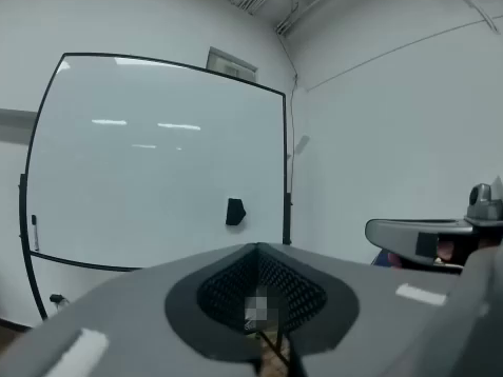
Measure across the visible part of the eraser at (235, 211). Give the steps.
Real size ≈ 11.5 cm
Edge pixels: (235, 198), (235, 225)
Apparent size = 225 - 198 = 27 px
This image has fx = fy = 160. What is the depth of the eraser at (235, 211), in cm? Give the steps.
Depth = focal length × real size / apparent size = 160 × 11.5 / 27 = 68.1 cm
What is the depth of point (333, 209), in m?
1.169
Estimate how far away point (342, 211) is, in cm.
111.1
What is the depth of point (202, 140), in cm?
63.4
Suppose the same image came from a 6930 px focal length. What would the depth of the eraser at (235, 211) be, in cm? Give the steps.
Depth = focal length × real size / apparent size = 6930 × 11.5 / 27 = 2951.7 cm
